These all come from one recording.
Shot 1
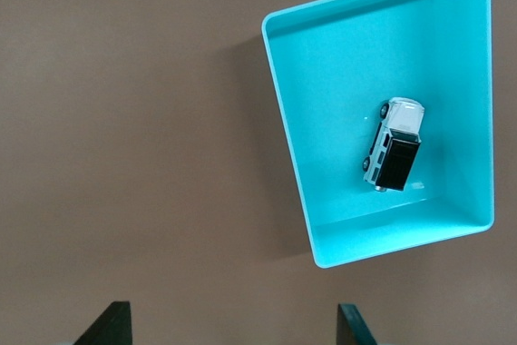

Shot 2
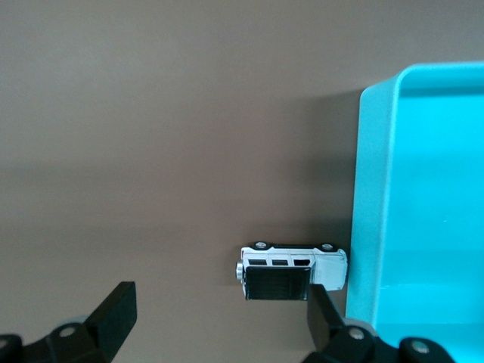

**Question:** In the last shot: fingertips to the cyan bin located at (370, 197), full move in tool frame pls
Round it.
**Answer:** 13 cm to the right, then 3 cm up, then 11 cm forward

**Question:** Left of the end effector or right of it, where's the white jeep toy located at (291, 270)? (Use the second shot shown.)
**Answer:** Right

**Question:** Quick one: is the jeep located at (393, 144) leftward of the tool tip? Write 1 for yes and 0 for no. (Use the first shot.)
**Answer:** 0

